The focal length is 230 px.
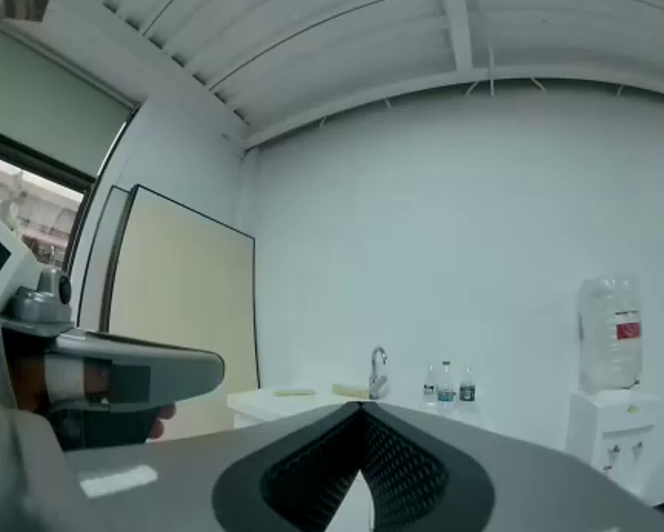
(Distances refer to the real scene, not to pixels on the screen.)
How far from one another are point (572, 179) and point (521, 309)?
754 mm

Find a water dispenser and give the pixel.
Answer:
(612, 335)

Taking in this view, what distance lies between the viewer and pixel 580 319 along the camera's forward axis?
0.64 metres

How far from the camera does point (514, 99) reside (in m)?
1.04

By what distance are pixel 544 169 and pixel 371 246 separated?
3.373 feet

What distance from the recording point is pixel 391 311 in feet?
3.63

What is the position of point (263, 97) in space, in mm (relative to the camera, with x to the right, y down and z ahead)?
(-604, -1412, 1768)

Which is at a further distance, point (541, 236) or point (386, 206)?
point (386, 206)

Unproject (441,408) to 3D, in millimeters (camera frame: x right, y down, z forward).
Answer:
(432, 571, 758)

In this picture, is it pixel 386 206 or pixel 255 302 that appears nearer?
pixel 386 206

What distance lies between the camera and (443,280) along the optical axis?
1013 millimetres

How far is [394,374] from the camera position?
1012 mm

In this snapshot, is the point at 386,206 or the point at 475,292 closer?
the point at 475,292

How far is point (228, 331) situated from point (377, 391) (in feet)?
3.23

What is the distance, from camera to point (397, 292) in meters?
1.12

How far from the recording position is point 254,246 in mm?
1763

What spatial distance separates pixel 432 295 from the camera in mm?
1022

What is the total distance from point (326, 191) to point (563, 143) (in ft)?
4.76
